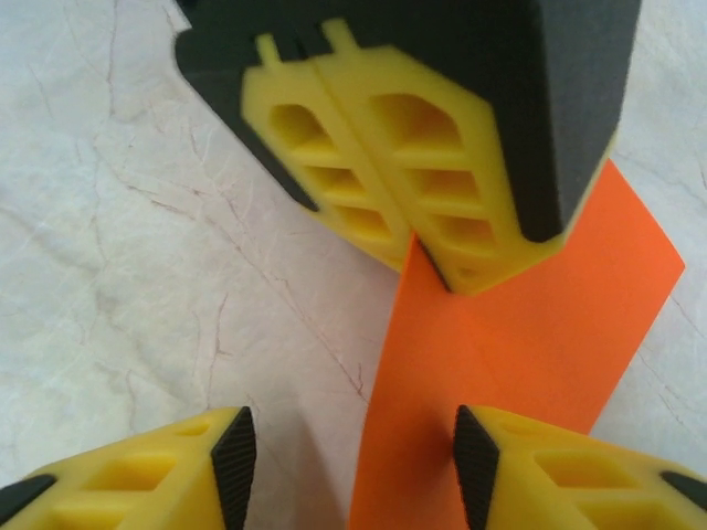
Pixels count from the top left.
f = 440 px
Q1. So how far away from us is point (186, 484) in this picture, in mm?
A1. Point (186, 484) appears at a camera distance of 62 millimetres.

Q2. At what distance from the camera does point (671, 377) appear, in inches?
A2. Point (671, 377) has a depth from the camera of 5.8 inches.

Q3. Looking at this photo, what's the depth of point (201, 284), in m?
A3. Point (201, 284) sits 0.121 metres from the camera.

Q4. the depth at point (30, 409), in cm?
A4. The distance from the camera to point (30, 409) is 9.9 centimetres.

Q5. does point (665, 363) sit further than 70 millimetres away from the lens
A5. yes

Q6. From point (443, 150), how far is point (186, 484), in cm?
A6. The direct distance between point (443, 150) and point (186, 484) works out to 6.0 centimetres.

